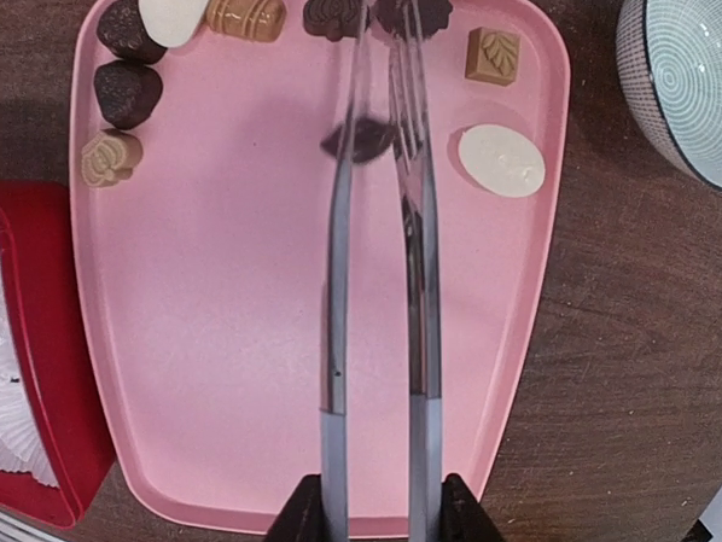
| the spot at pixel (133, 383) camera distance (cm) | 19.5 |
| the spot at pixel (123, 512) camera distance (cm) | 23.1 |
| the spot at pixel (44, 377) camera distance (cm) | 14.5 |
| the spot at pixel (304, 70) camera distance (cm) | 15.7 |
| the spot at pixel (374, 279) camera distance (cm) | 18.7 |
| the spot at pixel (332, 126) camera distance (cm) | 16.5 |
